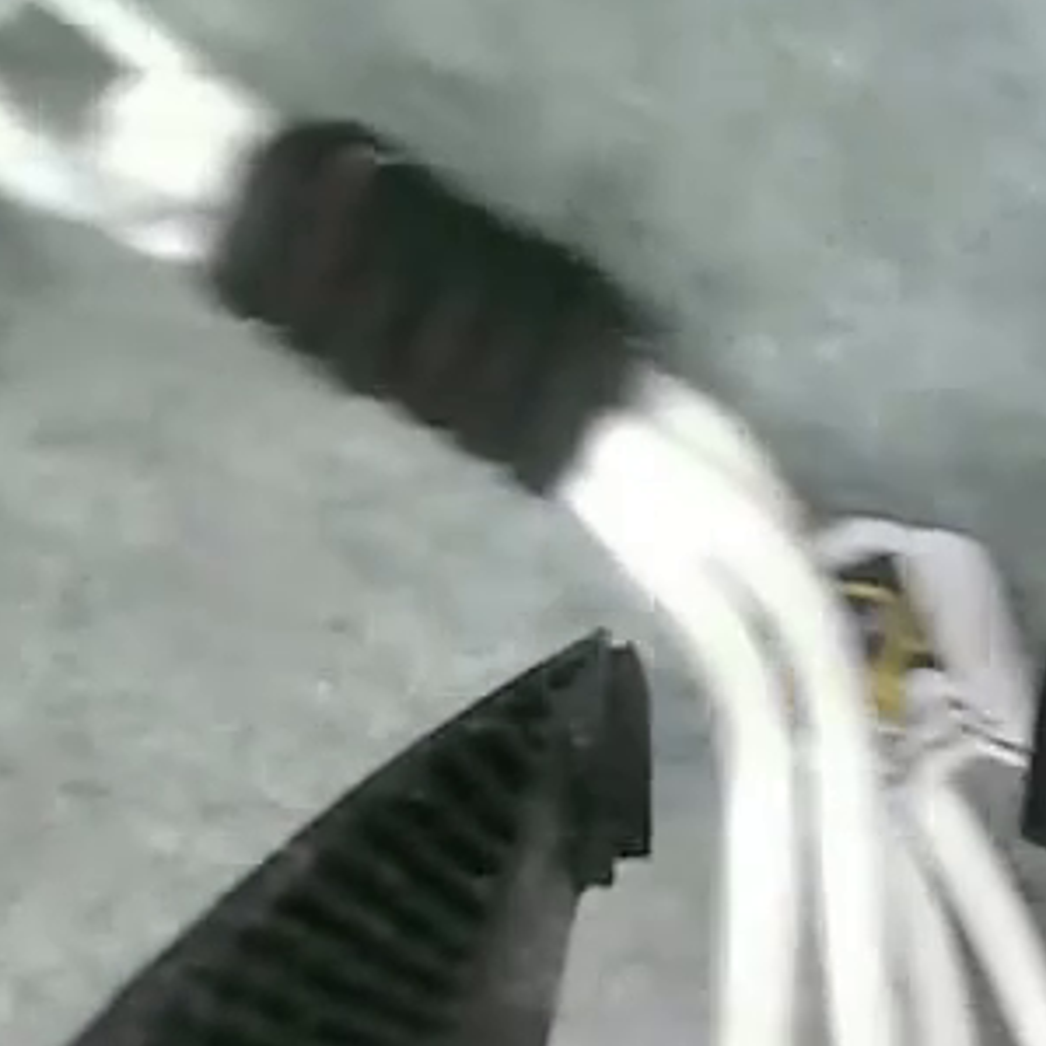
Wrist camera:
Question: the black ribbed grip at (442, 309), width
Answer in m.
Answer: 0.016 m

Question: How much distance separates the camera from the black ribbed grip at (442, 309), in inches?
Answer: 4.6 in

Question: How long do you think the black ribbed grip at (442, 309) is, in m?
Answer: 0.030 m

